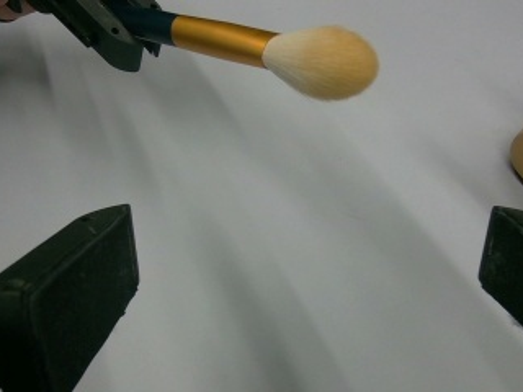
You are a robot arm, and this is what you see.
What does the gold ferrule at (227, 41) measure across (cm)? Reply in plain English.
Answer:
Roughly 1.3 cm.
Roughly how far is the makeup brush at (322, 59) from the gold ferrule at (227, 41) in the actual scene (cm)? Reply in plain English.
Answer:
The distance is about 4.0 cm.
